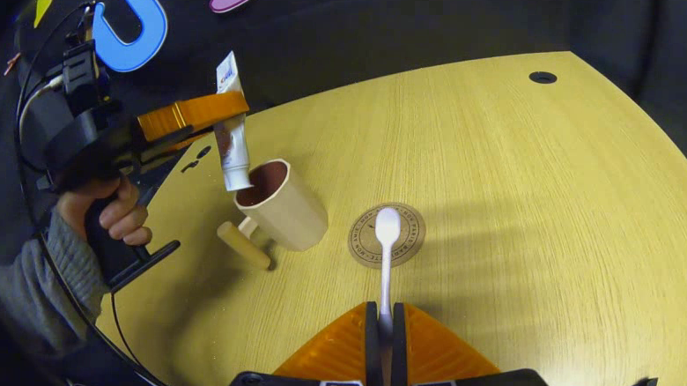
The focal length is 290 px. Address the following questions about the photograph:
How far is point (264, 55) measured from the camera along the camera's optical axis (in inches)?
21.53

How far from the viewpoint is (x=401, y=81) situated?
0.568 meters

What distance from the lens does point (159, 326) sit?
355 millimetres

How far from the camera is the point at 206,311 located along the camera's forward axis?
0.341 m

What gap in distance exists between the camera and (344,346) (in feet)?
0.322

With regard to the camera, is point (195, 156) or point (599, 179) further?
point (195, 156)

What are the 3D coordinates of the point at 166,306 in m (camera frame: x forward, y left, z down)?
(0.385, 0.316, 0.223)

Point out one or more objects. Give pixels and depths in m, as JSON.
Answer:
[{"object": "toothpaste tube", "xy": [232, 142], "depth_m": 0.278}, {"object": "round brown coaster", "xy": [409, 239], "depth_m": 0.294}, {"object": "beige cup", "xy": [285, 209], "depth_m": 0.301}, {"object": "wooden desktop", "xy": [558, 211], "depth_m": 0.229}]

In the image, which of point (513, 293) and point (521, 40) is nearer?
point (513, 293)

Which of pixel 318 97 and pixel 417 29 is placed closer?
pixel 417 29

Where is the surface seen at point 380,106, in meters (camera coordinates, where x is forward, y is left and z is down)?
(0.527, -0.069, -0.193)

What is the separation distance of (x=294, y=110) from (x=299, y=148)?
0.197 metres

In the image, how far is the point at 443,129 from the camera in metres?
0.403

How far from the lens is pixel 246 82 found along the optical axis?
61.5cm

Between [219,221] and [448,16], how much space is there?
628 mm

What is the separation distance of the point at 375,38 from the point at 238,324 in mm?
617

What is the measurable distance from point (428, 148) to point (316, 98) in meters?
0.401

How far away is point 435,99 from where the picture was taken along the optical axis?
1.540 feet
